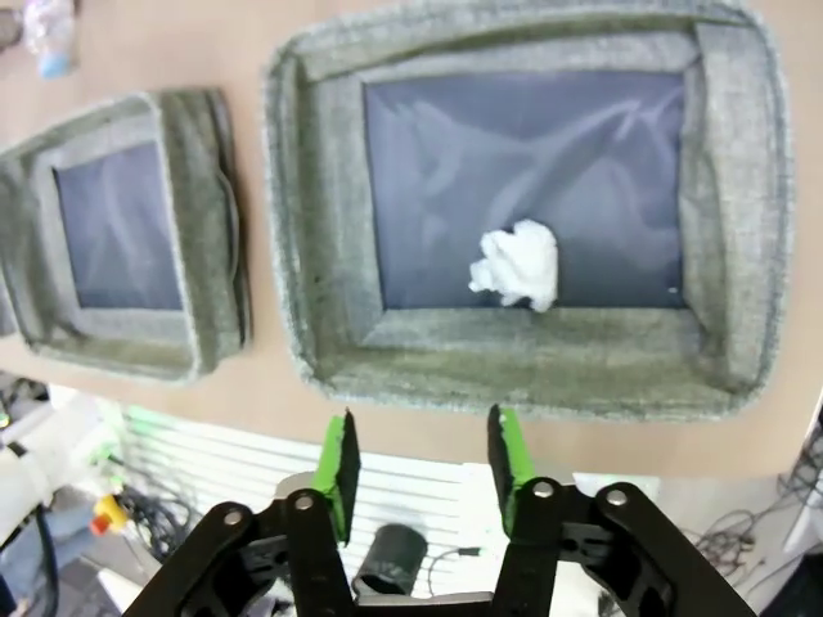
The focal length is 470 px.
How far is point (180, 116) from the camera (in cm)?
27.5
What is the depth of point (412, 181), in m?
0.302
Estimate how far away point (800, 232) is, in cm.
24.4
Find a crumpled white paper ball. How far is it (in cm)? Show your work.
Location: (516, 266)
Edge pixels: (512, 303), (517, 222)
Size in pixels = sqrt((517 - 512)^2 + (303 - 222)^2) = 81 px
True size: about 5.1 cm
Depth = focal length * true size / size in pixels = 470 * 5.1 / 81 = 29.6 cm
